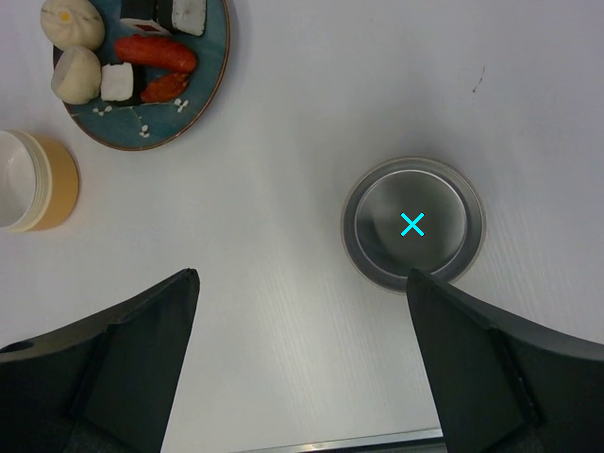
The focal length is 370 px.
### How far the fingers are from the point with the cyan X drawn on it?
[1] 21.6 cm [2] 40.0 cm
1

